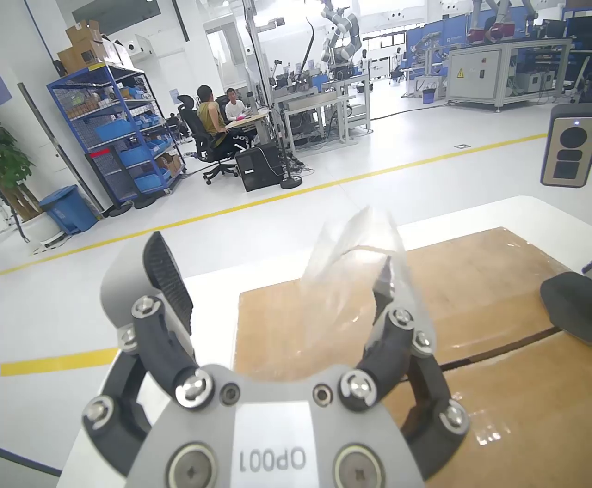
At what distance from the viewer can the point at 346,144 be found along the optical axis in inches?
126.80

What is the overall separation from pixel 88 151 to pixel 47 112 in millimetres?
571

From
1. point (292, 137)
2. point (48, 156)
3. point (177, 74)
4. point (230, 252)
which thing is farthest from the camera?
point (177, 74)

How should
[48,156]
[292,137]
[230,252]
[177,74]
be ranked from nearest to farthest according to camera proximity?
[230,252] < [48,156] < [292,137] < [177,74]

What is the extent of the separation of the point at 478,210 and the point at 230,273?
61.8cm

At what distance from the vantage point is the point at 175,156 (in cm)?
373.6

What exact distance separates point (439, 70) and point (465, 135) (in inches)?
116.93

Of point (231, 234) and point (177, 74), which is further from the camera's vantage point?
point (177, 74)

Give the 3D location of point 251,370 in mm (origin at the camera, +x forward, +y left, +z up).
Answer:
(174, 24, -104)

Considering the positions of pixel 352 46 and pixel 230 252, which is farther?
pixel 352 46

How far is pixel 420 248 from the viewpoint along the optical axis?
243 mm

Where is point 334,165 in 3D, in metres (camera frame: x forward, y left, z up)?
(2.697, -0.649, 0.924)

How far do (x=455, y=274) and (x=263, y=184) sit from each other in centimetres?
252.8

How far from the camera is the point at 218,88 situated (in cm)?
521.8

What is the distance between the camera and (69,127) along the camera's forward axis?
2496mm

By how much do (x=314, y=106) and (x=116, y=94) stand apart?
2458mm

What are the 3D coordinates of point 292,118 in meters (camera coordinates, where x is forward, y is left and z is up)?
(3.540, -0.191, 1.983)

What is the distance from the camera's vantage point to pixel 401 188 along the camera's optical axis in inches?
75.60

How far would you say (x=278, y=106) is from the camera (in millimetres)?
3267

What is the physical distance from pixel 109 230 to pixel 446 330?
134.89 inches

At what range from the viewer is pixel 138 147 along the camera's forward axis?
281.0cm

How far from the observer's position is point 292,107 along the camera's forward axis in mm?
2983
